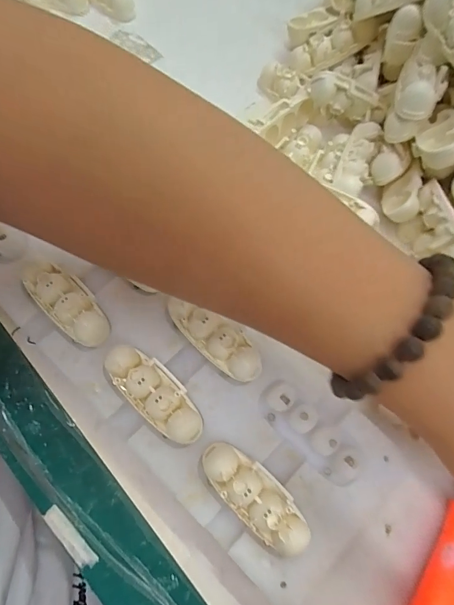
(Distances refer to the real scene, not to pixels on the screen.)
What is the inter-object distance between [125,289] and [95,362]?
46mm

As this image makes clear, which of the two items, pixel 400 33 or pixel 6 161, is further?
pixel 400 33

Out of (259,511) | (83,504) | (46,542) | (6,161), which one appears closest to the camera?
(6,161)

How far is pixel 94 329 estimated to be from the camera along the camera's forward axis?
0.192 m

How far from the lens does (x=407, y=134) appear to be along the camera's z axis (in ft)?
0.777

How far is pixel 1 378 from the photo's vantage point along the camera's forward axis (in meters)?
0.209

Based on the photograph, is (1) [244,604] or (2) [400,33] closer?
(1) [244,604]

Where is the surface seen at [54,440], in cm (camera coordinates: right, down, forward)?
(-10.0, 8.1, 19.7)

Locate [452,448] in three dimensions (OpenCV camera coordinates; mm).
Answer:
(84, 55, 133)

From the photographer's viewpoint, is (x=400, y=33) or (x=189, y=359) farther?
(x=400, y=33)

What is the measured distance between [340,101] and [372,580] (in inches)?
11.45

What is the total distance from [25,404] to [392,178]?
26.6 centimetres

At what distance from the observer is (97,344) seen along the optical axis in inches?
7.71

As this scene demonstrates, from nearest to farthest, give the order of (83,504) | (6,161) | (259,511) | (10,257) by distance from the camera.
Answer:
(6,161)
(259,511)
(83,504)
(10,257)

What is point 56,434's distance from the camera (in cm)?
19.9

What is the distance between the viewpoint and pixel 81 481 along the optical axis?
0.190m

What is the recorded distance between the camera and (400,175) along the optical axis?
0.244 metres

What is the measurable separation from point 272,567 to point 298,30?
351 millimetres

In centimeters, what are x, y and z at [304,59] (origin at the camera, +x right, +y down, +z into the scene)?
(5.6, -17.6, 29.1)

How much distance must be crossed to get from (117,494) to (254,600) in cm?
9.1

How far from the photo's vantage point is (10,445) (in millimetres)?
195

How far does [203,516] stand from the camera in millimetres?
172

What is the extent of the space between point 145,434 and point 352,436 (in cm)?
10.9
